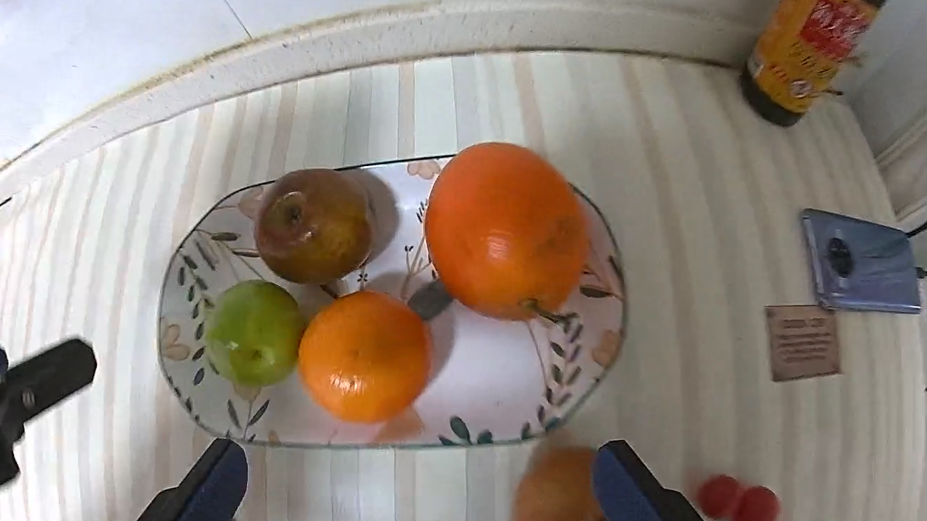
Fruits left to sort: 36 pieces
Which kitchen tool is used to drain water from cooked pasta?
A colander
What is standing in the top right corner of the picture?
It is a bottle with a yellow and red label.
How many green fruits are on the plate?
There is one green fruit on the plate.
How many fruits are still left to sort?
36 pieces
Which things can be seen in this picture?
There is a patterned plate holding orange, green and reddish-brown fruits, a bottle with a yellow and red label, a blue-grey rectangular object, a small brown tag and some small red round items on a striped surface.
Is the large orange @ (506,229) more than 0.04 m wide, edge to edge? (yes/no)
yes
